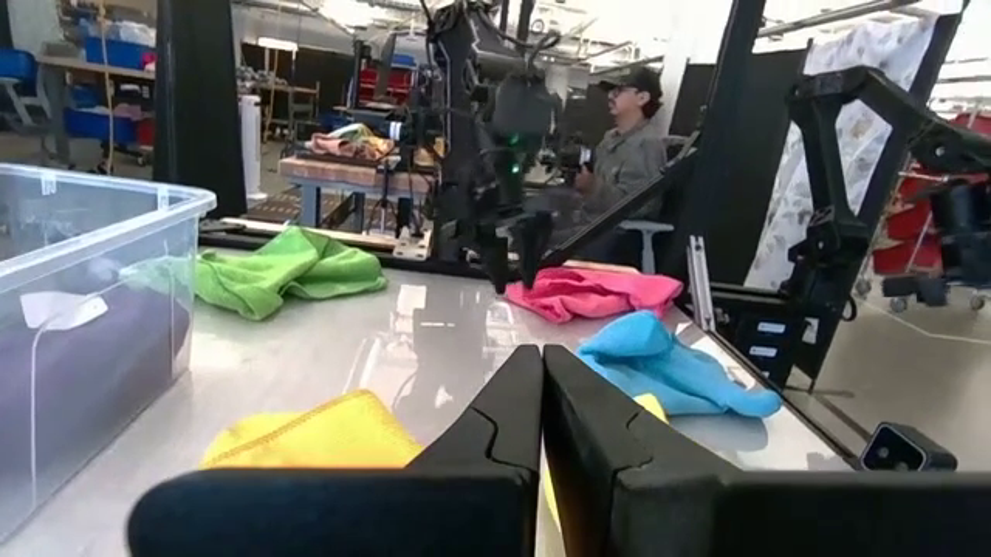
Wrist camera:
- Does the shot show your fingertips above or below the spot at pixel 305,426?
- above
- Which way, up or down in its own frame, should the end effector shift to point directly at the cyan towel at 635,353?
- down
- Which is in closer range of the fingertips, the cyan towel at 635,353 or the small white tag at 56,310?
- the small white tag
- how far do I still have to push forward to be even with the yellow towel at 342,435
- 15.2 centimetres
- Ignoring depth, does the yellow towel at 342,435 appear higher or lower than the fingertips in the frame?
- lower
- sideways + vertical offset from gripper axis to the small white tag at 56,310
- 24.5 centimetres to the left and 4.8 centimetres down
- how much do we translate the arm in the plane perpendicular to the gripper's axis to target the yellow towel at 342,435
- 10.4 centimetres to the left and 13.2 centimetres down
